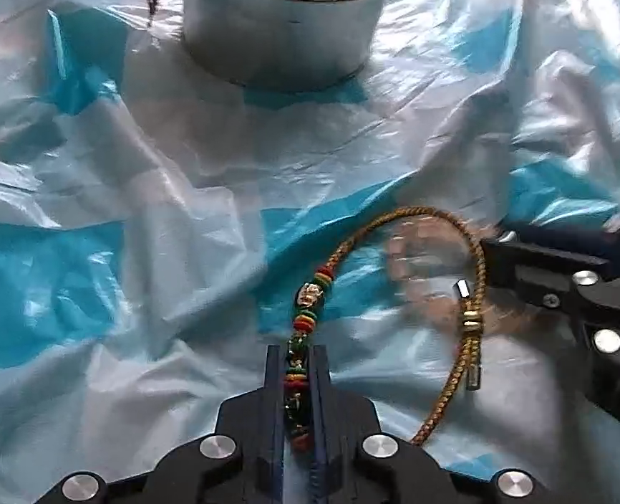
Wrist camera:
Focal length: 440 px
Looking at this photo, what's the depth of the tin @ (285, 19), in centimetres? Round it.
15 centimetres
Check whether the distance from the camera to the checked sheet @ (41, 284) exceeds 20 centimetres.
no
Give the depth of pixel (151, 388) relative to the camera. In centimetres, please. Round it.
10 centimetres
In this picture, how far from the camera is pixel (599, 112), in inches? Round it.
8 inches
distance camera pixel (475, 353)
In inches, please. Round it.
5 inches
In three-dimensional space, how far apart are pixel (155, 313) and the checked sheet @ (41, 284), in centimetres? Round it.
4 centimetres
